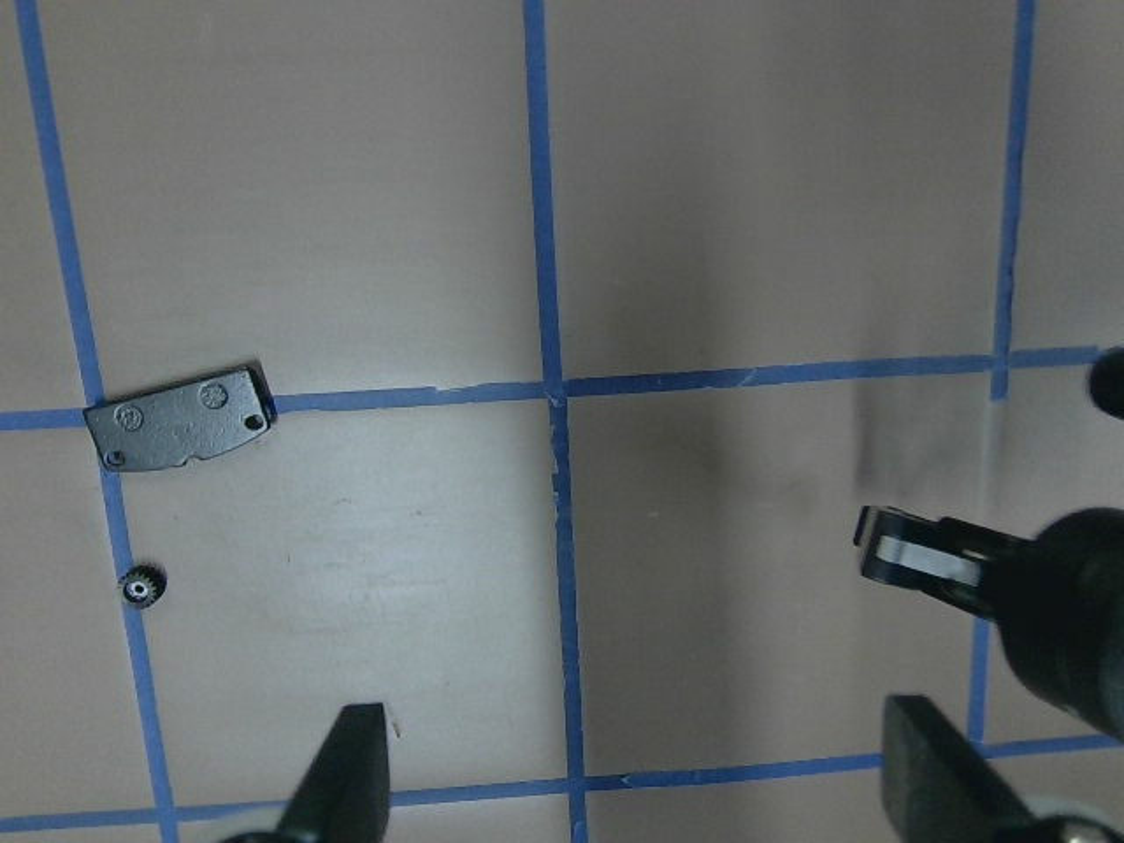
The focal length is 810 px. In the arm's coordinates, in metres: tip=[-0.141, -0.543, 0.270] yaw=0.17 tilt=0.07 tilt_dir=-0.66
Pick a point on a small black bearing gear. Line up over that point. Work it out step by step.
Small black bearing gear: at (143, 587)
Where the gripper would land: (567, 444)
Offset right in the image ≈ -0.232 m
Offset up in the image ≈ -0.072 m
Image right, in the arm's axes = (cos(yaw), sin(yaw)) = (cos(0.17), sin(0.17)) = (0.986, 0.169)
Image up, in the arm's axes = (-sin(yaw), cos(yaw)) = (-0.169, 0.986)
Move = offset right × image right + offset up × image up = -0.232 × (0.986, 0.169) + (-0.072) × (-0.169, 0.986) = (-0.217, -0.110) m
Target = tip + move = (-0.141, -0.543) + (-0.217, -0.110) = (-0.358, -0.653) m
Distance to move = √((-0.217)² + (-0.110)²) = 0.243 m
Lined up to begin with (within 0.02 m)? 0.243 ≥ 0.02, so no
